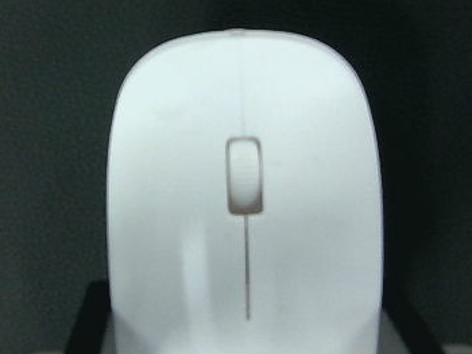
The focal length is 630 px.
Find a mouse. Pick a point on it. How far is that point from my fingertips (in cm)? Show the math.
Where the fingertips would meet: pixel (240, 311), depth ≈ 16.0 cm
Mouse: pixel (247, 216), depth ≈ 13.7 cm
Forward = object depth - fingertip depth = 13.7 - 16.0 = -2.3 cm
Right of the fingertips ≈ 0.0 cm
Down from the fingertips ≈ -2.9 cm
Distance = sqrt(forward^2 + right^2 + down^2) = sqrt((-2.3)^2 + 0.0^2 + (-2.9)^2) = 3.7 cm
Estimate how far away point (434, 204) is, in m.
0.171
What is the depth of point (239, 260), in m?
0.139
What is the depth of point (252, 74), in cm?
13.5
